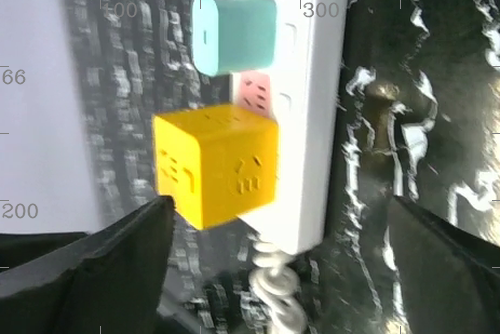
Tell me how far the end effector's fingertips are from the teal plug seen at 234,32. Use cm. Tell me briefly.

The distance separating the teal plug seen at 234,32 from the fingertips is 12.2cm.

